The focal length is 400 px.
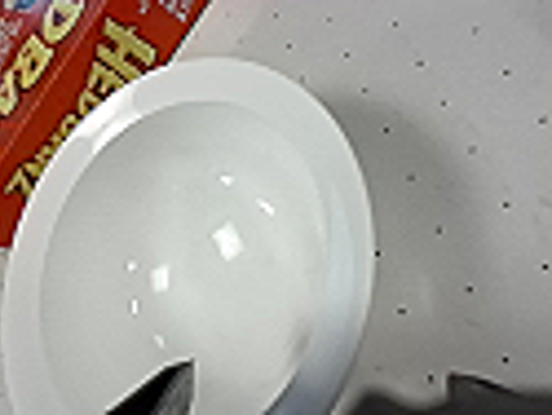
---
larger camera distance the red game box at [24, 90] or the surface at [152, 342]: red game box at [24, 90]
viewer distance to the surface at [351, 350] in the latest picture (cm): 9.8
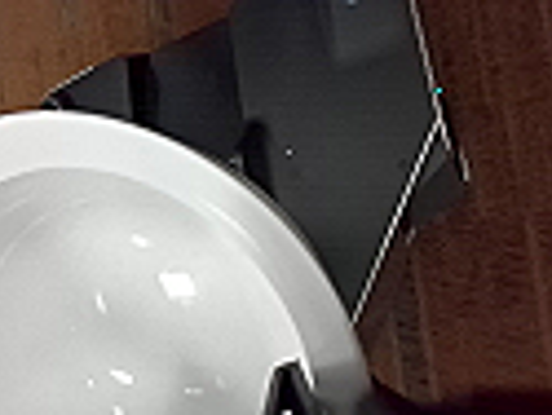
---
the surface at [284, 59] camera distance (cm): 50.0
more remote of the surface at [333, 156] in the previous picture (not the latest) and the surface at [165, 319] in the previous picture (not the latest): surface at [165, 319] in the previous picture (not the latest)
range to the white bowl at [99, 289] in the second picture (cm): 16.4
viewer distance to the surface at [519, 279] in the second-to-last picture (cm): 14.2
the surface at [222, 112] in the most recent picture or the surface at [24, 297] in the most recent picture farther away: surface at [222, 112] in the most recent picture
